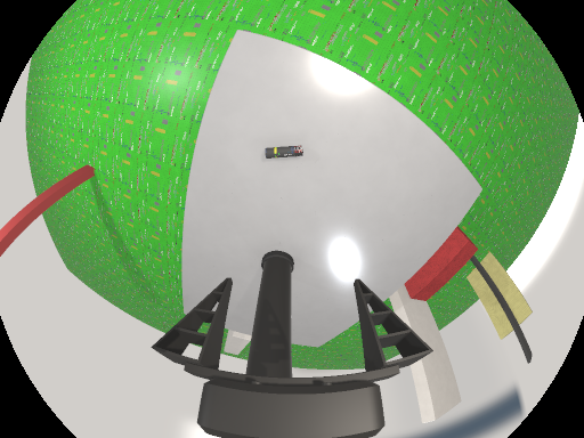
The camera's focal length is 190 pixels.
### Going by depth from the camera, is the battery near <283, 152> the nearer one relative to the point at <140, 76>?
yes

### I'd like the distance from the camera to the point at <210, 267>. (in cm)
55.0

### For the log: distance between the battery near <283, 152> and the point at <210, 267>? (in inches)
16.6

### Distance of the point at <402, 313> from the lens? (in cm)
114.8

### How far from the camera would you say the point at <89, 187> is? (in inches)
46.2

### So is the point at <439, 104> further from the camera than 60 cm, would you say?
yes

